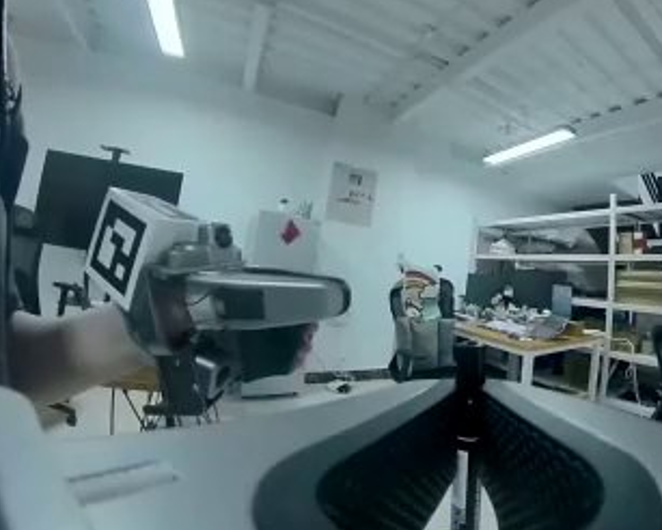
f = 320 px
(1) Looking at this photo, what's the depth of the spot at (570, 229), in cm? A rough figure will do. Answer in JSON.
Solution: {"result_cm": 366}
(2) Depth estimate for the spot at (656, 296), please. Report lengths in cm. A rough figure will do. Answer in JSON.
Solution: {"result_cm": 155}
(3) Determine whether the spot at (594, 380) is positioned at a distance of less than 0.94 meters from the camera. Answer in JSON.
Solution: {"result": false}
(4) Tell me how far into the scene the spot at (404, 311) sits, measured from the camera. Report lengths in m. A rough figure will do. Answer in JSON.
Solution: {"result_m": 2.25}
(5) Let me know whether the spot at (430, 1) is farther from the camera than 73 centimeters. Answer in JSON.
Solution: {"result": true}
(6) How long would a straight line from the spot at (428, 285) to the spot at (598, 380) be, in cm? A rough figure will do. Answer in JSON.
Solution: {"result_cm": 172}
